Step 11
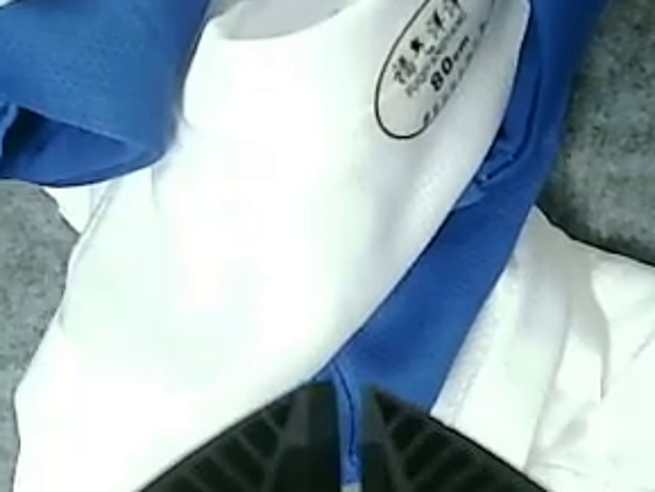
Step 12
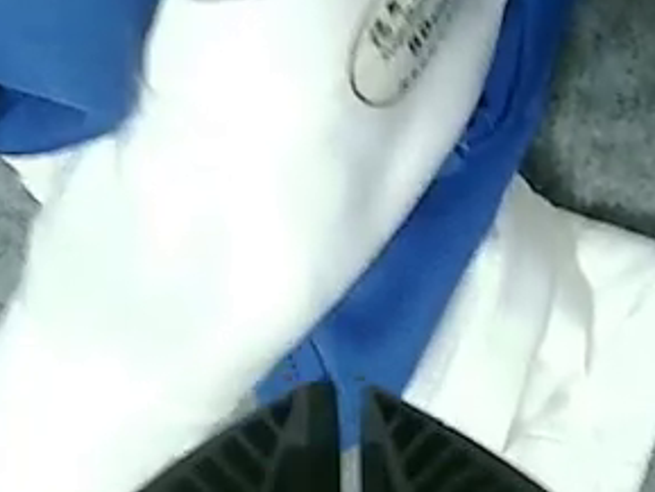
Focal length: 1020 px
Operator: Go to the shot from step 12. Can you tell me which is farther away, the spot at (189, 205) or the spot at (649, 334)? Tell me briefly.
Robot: The spot at (649, 334) is further.
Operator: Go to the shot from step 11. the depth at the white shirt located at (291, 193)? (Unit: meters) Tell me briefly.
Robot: About 0.172 metres.
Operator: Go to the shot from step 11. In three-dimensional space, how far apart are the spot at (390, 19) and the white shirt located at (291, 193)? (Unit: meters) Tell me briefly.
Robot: It comes to 0.034 metres.
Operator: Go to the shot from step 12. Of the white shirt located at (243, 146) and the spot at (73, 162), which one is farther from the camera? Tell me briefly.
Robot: The spot at (73, 162).
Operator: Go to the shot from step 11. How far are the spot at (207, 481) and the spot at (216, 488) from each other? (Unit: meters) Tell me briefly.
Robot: Around 0.002 metres.
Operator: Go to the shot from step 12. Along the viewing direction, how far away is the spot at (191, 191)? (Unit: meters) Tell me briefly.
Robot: It's 0.170 metres away.
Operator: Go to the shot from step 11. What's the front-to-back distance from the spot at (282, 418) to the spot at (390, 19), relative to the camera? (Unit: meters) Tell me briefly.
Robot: Looks like 0.033 metres.
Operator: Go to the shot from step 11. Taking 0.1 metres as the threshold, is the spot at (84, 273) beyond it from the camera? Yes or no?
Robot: yes
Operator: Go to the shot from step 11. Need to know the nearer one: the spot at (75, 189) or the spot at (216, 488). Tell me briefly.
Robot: It's the spot at (216, 488).
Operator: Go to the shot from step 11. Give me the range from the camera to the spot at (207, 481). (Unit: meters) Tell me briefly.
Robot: That's 0.112 metres.
